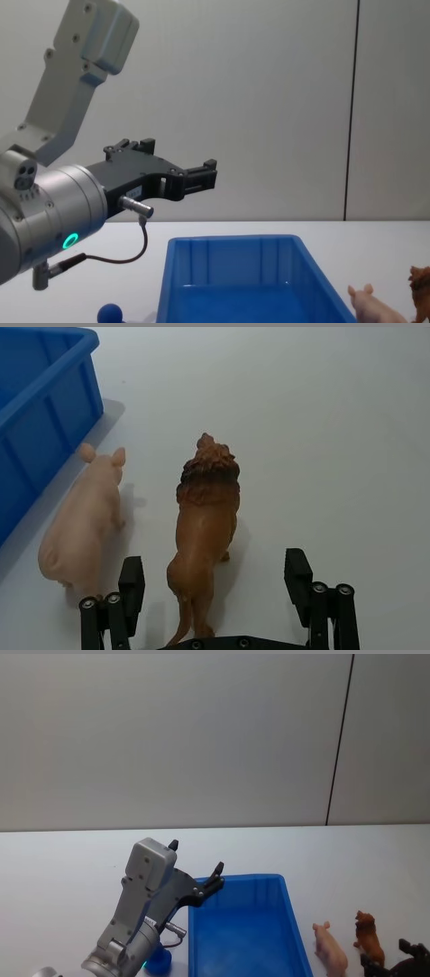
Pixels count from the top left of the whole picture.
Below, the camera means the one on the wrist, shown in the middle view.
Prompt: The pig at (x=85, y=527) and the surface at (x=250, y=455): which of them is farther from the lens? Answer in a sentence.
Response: The more distant is the surface at (x=250, y=455).

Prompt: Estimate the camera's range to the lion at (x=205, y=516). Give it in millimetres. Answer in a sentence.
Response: I'd say 168 mm.

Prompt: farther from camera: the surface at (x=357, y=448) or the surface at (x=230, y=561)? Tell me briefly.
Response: The surface at (x=357, y=448).

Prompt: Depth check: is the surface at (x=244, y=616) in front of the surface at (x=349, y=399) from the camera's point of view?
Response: yep

